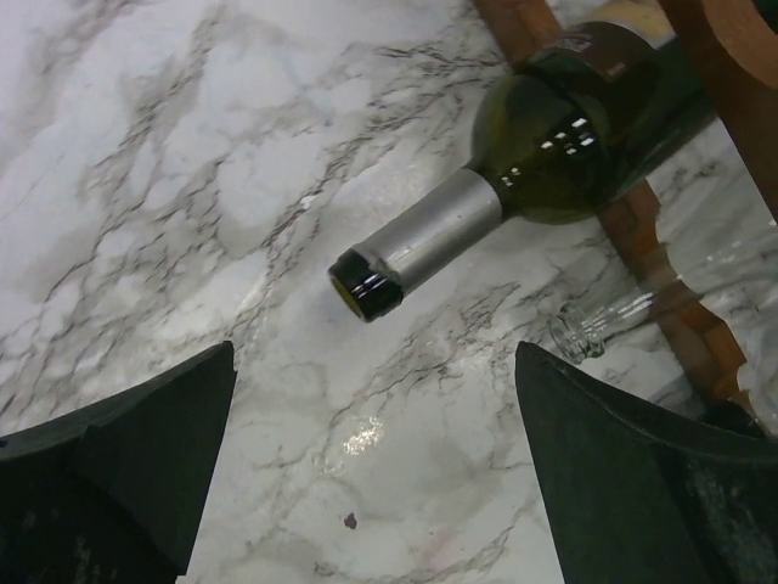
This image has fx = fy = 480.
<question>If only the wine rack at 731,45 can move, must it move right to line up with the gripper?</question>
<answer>nope</answer>
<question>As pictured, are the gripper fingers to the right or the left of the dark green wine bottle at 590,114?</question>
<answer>left</answer>
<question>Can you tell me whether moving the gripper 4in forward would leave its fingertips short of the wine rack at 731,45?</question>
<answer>nope</answer>
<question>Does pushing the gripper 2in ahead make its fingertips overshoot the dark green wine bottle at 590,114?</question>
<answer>nope</answer>
